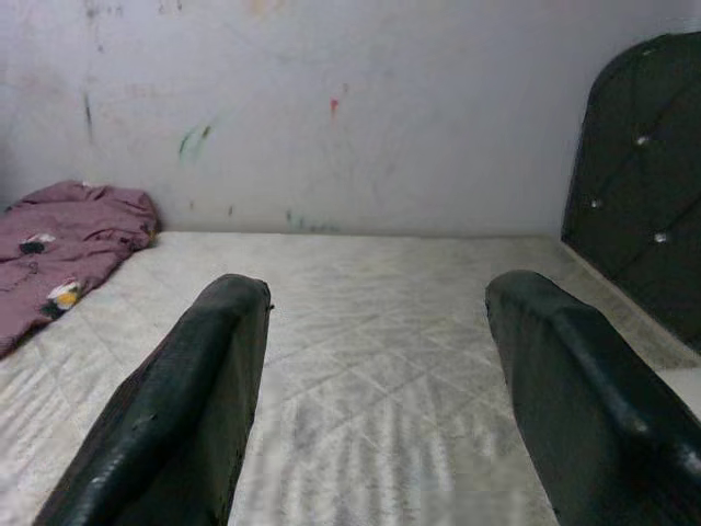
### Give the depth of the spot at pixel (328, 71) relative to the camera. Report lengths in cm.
121.2 cm

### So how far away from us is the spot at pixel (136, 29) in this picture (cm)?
119.6 cm

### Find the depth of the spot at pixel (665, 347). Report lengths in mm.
839 mm

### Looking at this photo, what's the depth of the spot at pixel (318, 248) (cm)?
126.2 cm

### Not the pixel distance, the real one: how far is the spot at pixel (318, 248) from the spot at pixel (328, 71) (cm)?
48.3 cm

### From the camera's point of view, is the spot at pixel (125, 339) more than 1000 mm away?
No

